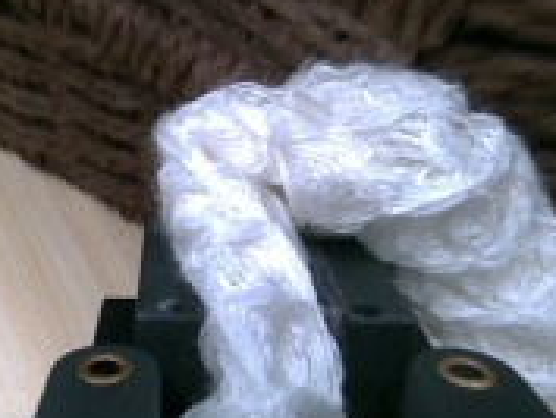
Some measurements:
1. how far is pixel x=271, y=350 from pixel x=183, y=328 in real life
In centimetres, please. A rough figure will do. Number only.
1
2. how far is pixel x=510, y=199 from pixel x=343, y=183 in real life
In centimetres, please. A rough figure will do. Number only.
2
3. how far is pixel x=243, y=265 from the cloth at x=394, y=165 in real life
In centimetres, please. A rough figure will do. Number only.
2
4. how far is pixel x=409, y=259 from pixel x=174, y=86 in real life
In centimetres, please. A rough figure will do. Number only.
6
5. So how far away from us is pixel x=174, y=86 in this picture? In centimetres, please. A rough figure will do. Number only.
12
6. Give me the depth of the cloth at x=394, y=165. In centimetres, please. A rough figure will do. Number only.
8
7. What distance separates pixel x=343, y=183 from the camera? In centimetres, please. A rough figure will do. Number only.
8
